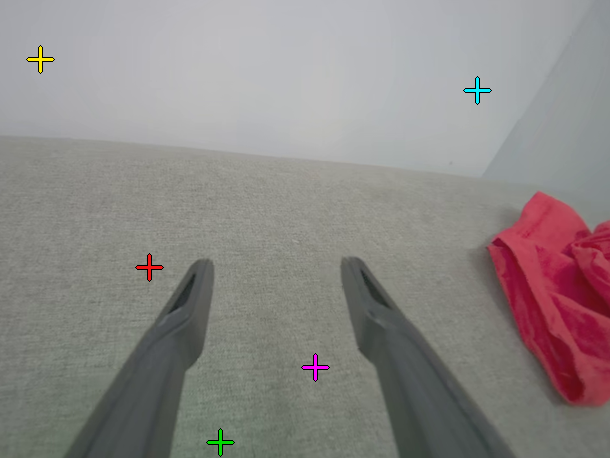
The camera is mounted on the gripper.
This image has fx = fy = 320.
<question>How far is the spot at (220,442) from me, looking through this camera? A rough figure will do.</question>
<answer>0.12 m.</answer>
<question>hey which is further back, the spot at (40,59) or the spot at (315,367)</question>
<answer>The spot at (40,59).</answer>
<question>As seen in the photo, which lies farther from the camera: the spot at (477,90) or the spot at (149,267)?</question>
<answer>The spot at (477,90).</answer>
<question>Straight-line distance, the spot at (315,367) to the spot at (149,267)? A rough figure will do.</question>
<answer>0.11 m.</answer>
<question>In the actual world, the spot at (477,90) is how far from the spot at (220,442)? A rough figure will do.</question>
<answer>0.69 m.</answer>
